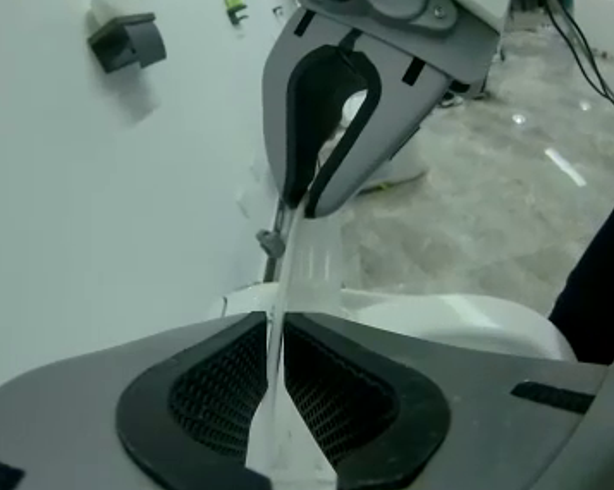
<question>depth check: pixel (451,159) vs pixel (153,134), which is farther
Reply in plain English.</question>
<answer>Pixel (451,159) lies farther out.</answer>
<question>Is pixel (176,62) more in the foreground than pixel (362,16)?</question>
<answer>No</answer>
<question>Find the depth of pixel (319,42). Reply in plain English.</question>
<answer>11.1 cm.</answer>
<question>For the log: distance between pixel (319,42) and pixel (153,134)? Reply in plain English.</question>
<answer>It's about 64.2 cm.</answer>
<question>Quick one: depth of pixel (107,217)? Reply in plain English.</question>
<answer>It's roughly 44.0 cm from the lens.</answer>
